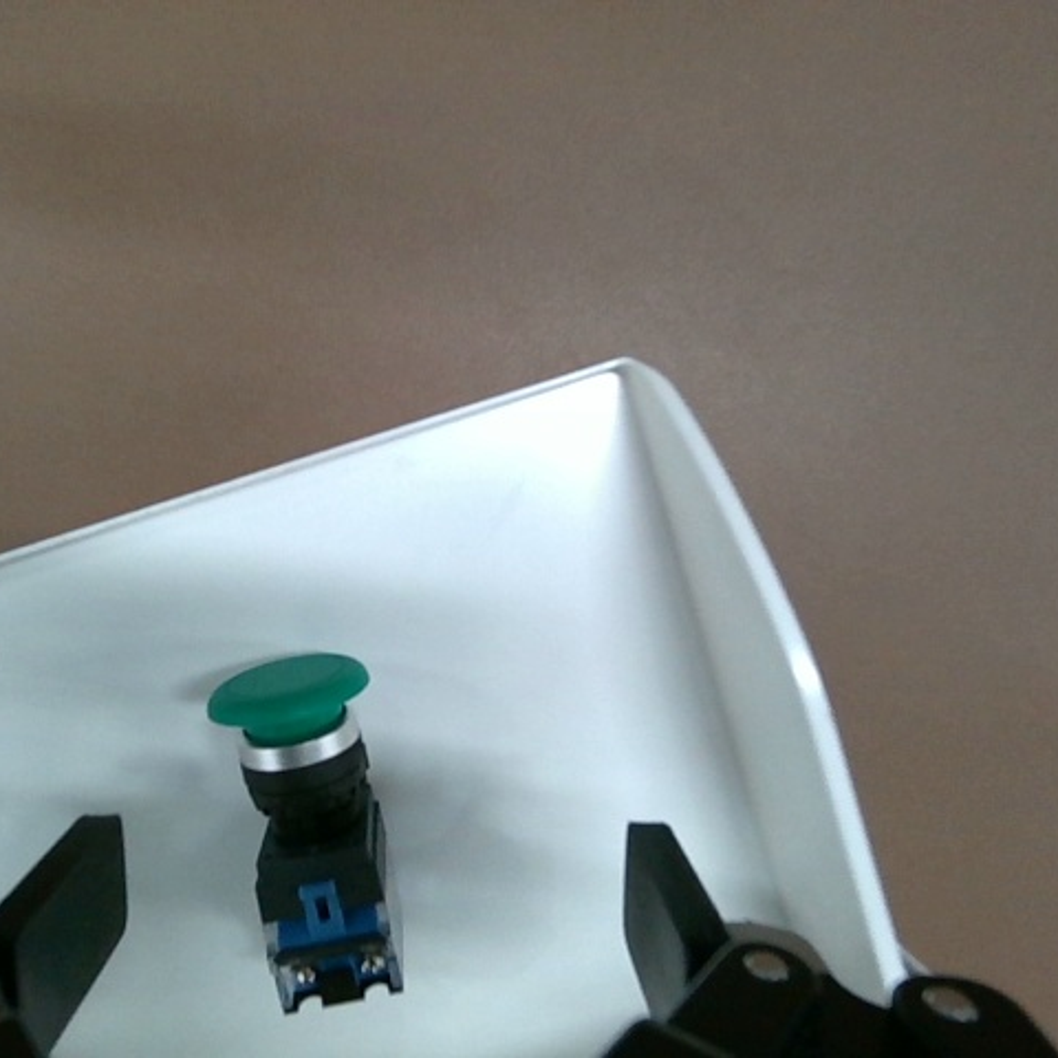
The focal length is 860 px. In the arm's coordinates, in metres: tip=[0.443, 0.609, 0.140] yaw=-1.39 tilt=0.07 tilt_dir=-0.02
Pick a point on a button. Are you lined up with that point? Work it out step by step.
Button: at (309, 816)
Spot straight below the gripper: (395, 726)
Error right in the image ≈ -0.021 m
Error up in the image ≈ -0.013 m
Image right, in the arm's axes = (cos(yaw), sin(yaw)) = (cos(-1.39), sin(-1.39)) = (0.180, -0.984)
Image up, in the arm's axes = (-sin(yaw), cos(yaw)) = (0.984, 0.180)
Move = error right × image right + error up × image up = -0.021 × (0.180, -0.984) + (-0.013) × (0.984, 0.180) = (-0.017, 0.018) m
New position = tip + move = (0.443, 0.609) + (-0.017, 0.018) = (0.426, 0.627) m
Length of the move = √((-0.017)² + 0.018²) = 0.025 m
Lined up (within 0.02 m)? 0.025 ≥ 0.02, so no
